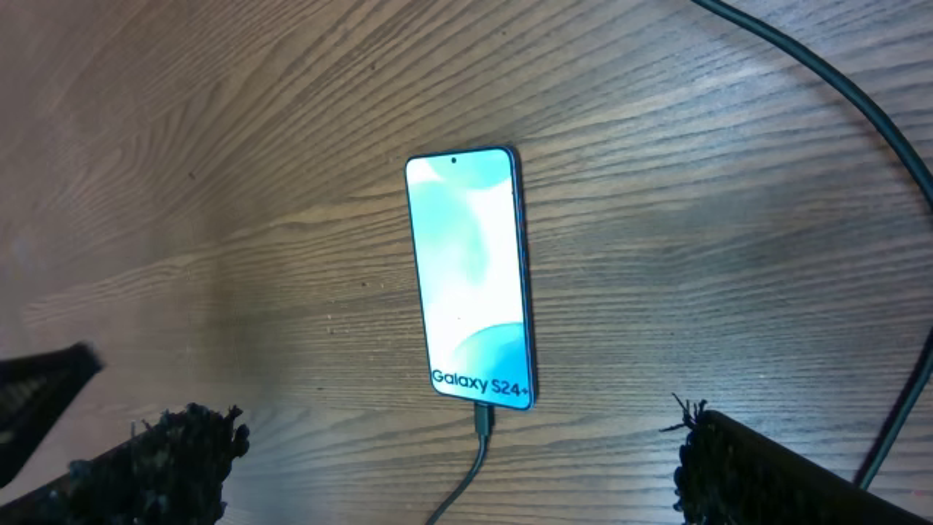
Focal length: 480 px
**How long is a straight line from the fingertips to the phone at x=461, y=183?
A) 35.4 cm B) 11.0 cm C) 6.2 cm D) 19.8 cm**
D)

